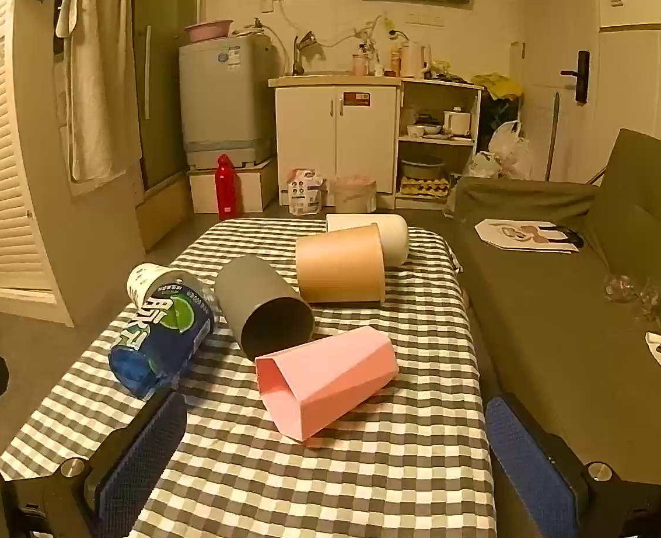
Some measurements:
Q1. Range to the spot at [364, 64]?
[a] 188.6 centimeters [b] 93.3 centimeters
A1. a

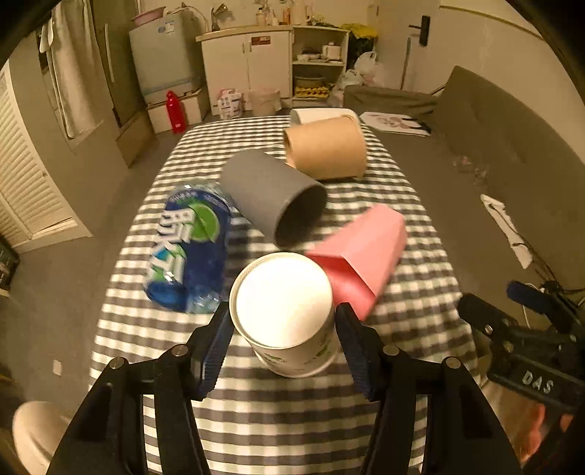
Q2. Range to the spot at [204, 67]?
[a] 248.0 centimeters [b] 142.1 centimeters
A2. b

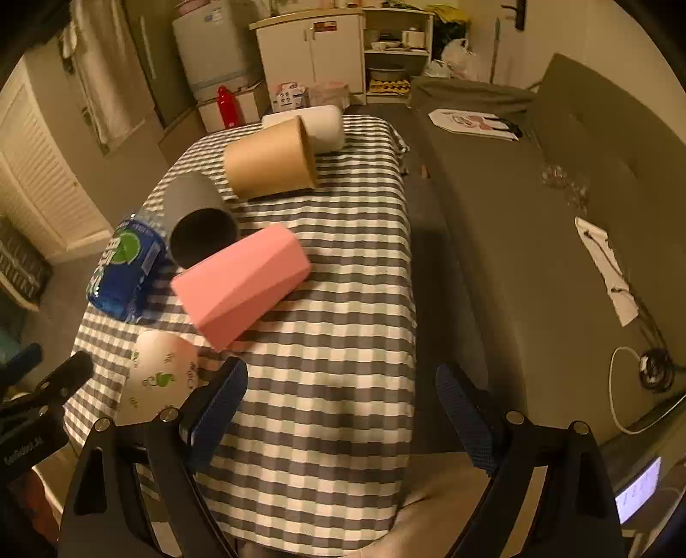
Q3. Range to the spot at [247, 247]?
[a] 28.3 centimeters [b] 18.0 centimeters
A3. b

